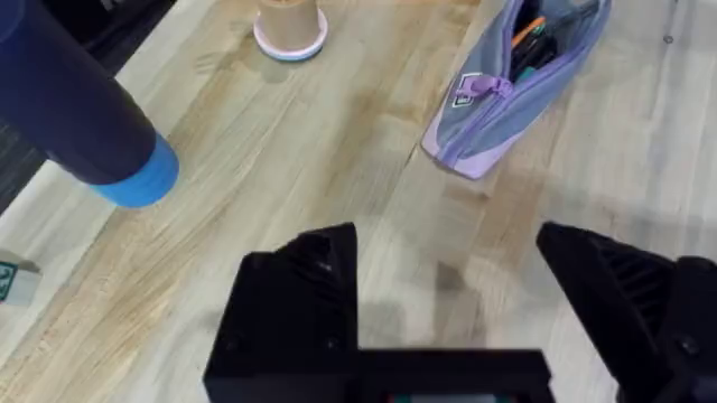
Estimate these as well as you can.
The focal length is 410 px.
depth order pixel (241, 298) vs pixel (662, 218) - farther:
Pixel (662, 218).
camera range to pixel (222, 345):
12.6 cm.
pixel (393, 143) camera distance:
42.2 cm.
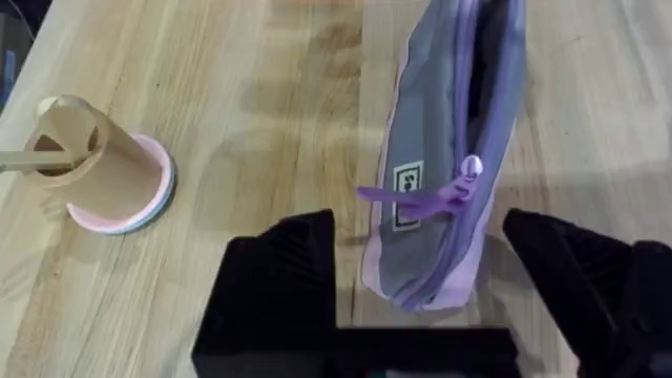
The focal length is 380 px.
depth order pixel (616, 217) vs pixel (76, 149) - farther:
Pixel (616, 217).
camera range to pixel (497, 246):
26.0 cm.
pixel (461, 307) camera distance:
24.7 cm.
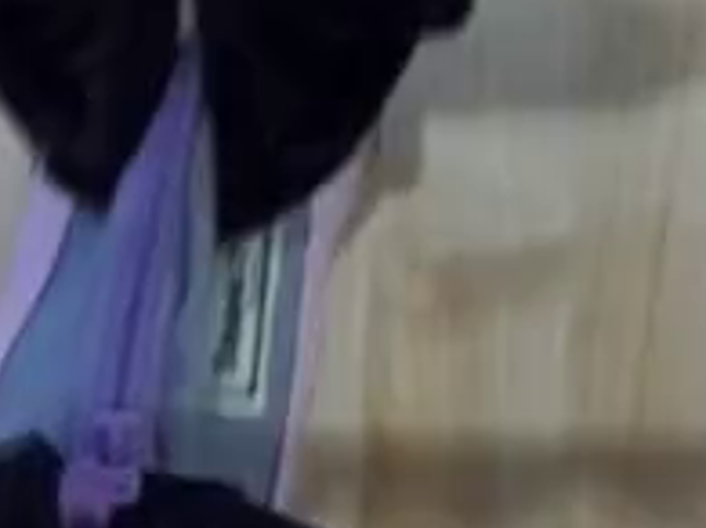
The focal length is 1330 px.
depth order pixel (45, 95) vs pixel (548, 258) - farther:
Pixel (548, 258).
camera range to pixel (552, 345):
32.1 cm.
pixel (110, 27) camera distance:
21.6 cm.
